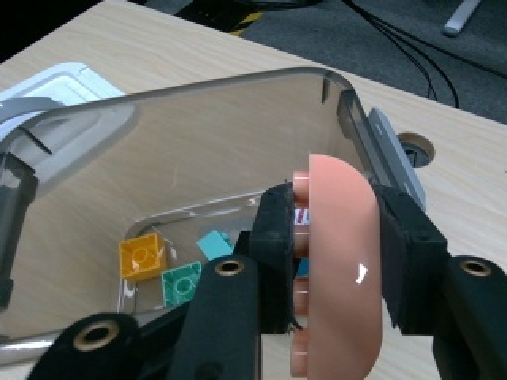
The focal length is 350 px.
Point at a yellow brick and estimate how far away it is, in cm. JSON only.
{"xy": [141, 255], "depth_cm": 29.3}
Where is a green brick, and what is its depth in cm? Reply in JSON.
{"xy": [181, 284], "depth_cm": 27.7}
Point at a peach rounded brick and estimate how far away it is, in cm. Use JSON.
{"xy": [341, 268], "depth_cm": 8.6}
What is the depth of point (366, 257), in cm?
8.7
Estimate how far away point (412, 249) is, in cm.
7.3
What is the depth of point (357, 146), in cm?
23.2
